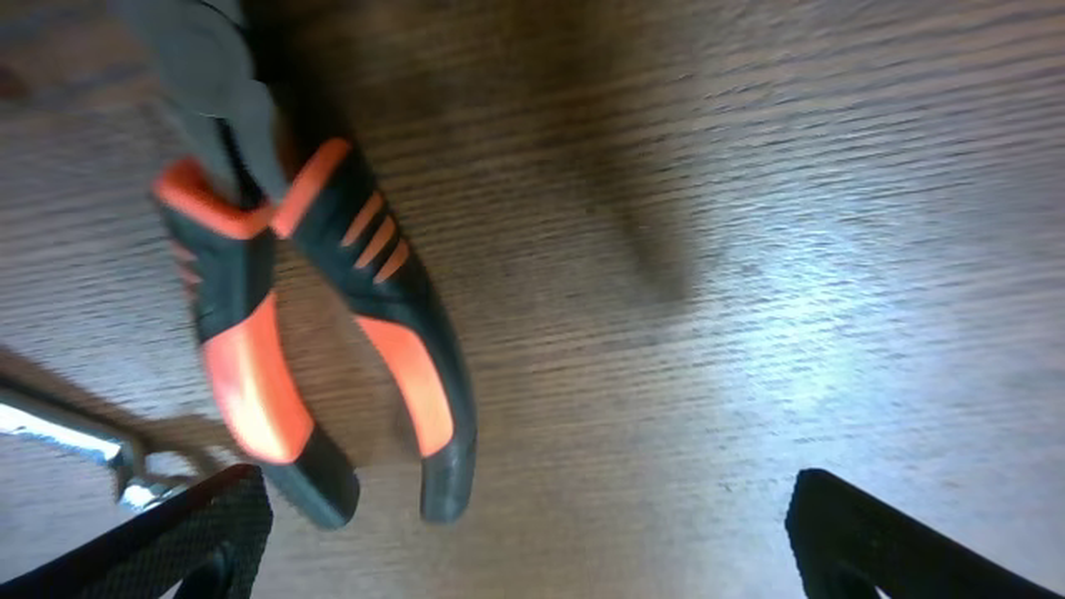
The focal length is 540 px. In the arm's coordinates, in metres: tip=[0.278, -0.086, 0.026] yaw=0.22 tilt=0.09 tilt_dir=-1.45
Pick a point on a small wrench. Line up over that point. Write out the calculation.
Small wrench: at (35, 416)
Going straight down, the gripper lands at: (529, 371)
Offset right in the image ≈ -0.122 m
Offset up in the image ≈ -0.014 m
Image right, in the arm's axes = (cos(yaw), sin(yaw)) = (cos(0.22), sin(0.22)) = (0.976, 0.218)
Image up, in the arm's axes = (-sin(yaw), cos(yaw)) = (-0.218, 0.976)
Move = offset right × image right + offset up × image up = -0.122 × (0.976, 0.218) + (-0.014) × (-0.218, 0.976) = (-0.116, -0.040) m
Goal = tip + move = (0.278, -0.086) + (-0.116, -0.040) = (0.162, -0.126) m
Distance to move = √((-0.116)² + (-0.040)²) = 0.123 m
Lined up before moving (within 0.02 m)? 0.123 ≥ 0.02, so no
